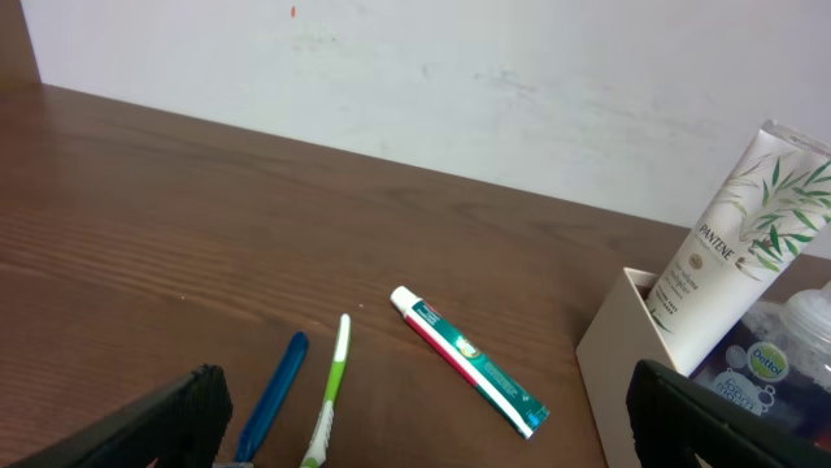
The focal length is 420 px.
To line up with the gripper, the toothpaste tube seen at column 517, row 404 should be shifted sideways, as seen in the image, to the left.
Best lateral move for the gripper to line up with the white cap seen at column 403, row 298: left.
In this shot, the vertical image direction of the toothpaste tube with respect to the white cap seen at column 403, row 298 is down.
